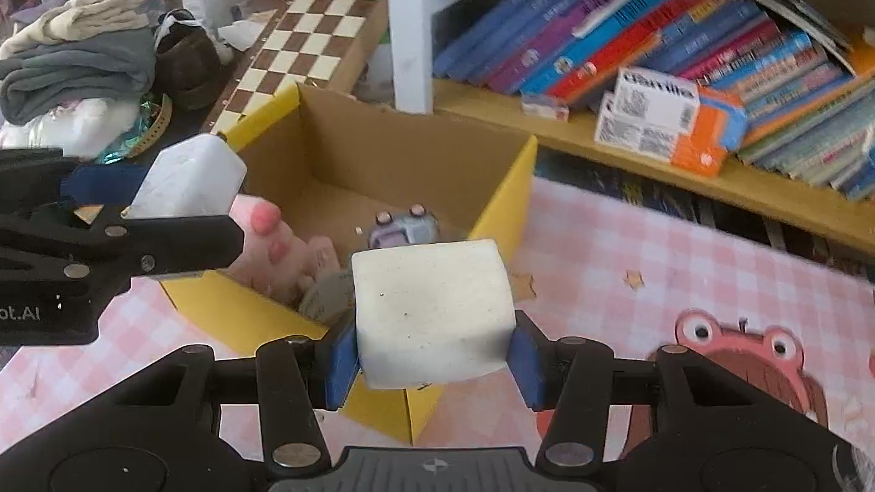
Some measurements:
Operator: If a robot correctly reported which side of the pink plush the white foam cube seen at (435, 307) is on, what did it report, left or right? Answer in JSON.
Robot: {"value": "right"}
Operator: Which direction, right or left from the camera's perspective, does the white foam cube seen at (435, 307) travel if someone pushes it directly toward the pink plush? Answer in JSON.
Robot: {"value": "left"}
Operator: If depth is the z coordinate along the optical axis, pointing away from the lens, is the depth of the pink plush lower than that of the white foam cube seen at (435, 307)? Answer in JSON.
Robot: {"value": "no"}
